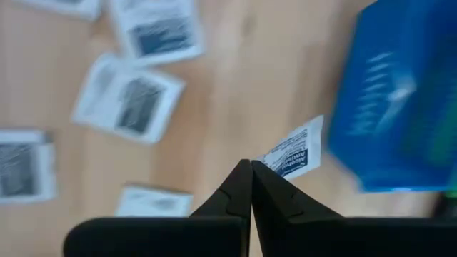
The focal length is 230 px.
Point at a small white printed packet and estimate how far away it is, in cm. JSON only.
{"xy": [145, 202], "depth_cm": 17.5}
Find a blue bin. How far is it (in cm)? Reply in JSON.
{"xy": [393, 138], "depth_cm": 22.5}
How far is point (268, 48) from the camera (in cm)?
17.3
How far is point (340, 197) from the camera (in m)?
0.241
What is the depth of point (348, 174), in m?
0.236
